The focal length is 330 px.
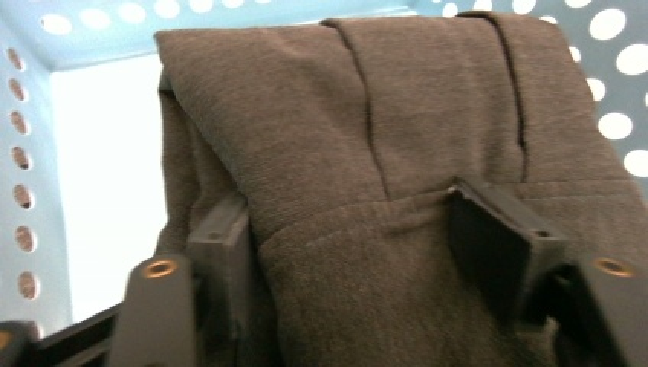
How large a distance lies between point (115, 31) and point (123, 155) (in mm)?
57

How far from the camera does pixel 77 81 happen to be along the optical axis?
0.152 metres

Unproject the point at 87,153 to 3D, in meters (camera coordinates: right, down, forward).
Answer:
(-0.101, -0.013, 0.140)

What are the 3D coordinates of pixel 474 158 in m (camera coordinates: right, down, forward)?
(0.042, -0.007, 0.094)

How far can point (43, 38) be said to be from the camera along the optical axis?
0.140 meters

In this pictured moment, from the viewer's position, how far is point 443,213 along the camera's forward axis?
0.090 m

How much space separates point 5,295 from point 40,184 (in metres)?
0.045

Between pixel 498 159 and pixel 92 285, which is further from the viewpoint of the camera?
pixel 92 285

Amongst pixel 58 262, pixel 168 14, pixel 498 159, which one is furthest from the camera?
pixel 168 14

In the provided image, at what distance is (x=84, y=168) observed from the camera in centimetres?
13.7

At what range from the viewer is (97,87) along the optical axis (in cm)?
15.2

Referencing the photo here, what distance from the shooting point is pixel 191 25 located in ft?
0.521

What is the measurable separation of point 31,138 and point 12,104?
1.3 cm

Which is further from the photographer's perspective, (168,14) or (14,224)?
(168,14)

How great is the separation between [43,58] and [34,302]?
10.7 cm

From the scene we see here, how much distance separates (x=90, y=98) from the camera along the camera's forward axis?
0.149m

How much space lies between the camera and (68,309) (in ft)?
0.380

